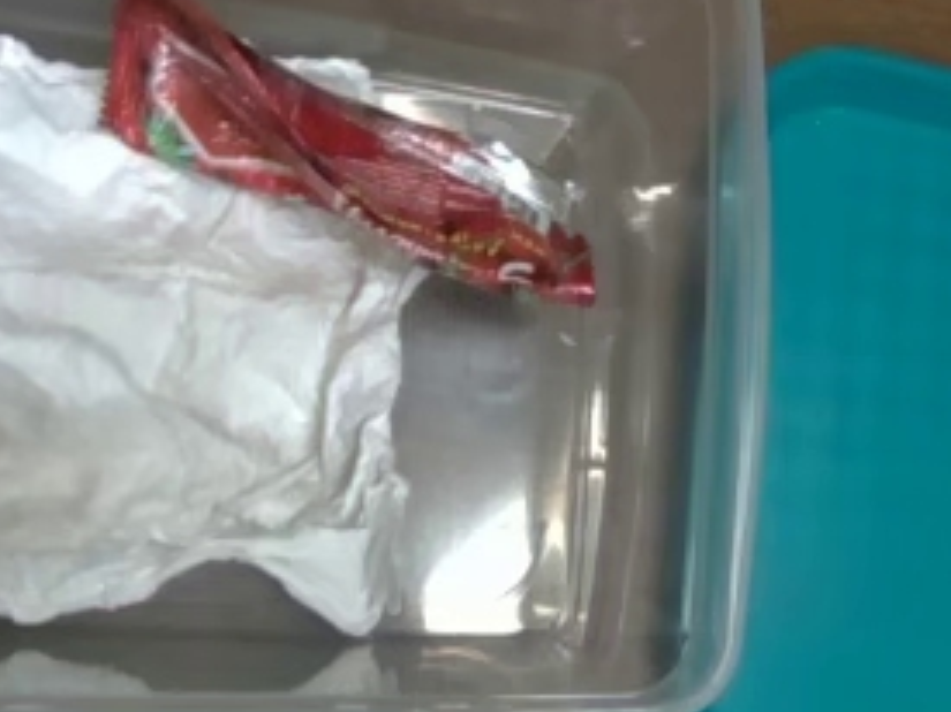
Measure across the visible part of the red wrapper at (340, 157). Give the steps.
Physical size ≈ 13.1 cm
Opposite edges: (116, 48), (594, 282)
Size in the image = √((594 − 116)² + (282 − 48)²) = 532 px
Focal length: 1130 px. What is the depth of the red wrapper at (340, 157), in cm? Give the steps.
Distance = focal length × physical size / size in the image = 1130 × 13.1 / 532 = 27.8 cm
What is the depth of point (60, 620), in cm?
28.4
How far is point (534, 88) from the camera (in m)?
0.337
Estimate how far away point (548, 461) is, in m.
0.339
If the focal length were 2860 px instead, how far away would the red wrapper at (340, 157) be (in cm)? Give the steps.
Distance = focal length × physical size / size in the image = 2860 × 13.1 / 532 = 70.4 cm
